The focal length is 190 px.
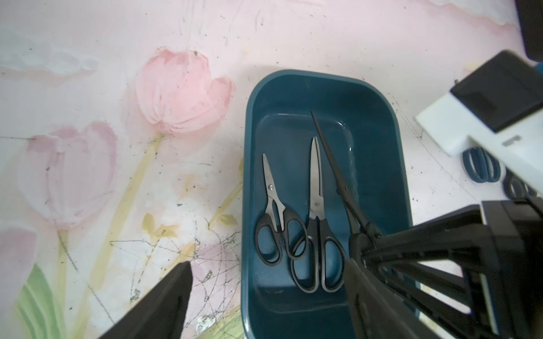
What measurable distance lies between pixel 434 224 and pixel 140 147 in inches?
10.71

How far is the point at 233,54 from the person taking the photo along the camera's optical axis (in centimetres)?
25.9

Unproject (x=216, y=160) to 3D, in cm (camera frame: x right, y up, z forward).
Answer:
(-6.3, 0.6, 22.8)

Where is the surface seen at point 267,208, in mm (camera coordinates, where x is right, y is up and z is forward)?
(-1, -48, 224)

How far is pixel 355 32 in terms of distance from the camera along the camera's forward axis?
0.309 m

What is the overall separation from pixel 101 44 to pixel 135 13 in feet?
0.187

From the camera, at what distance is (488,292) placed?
0.092 metres

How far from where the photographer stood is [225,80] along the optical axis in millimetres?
250

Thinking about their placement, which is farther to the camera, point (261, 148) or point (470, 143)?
point (261, 148)

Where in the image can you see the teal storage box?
[255,123]

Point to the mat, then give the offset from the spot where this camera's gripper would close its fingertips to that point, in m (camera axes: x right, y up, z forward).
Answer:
(117, 58), offset (-0.181, 0.171, 0.133)

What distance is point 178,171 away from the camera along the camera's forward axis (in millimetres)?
218

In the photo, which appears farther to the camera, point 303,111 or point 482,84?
point 303,111

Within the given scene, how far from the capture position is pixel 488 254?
0.297ft

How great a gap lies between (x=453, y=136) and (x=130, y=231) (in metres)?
0.276

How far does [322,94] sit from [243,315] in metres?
0.218

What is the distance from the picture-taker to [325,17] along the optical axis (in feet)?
0.992

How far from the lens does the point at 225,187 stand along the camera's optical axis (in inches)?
8.82
